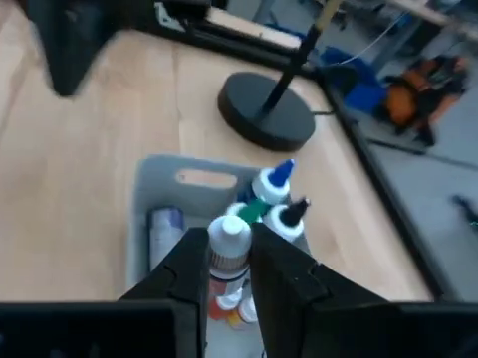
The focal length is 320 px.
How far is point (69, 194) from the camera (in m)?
0.30
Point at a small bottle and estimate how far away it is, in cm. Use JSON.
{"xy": [269, 188], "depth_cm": 25.1}
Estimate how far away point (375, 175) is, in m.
0.48
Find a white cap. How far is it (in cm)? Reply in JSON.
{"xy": [245, 309], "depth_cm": 25.0}
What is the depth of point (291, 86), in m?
0.59
